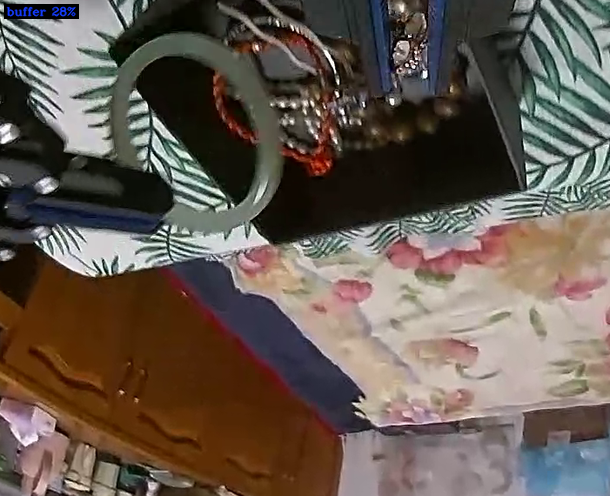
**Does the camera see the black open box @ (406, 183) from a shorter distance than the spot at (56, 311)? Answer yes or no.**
yes

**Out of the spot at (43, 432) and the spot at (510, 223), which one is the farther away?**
spot at (43, 432)

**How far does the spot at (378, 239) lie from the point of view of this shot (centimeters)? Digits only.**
74.0

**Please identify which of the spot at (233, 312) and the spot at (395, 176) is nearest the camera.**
spot at (395, 176)

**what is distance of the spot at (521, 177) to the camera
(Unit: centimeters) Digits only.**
19.9

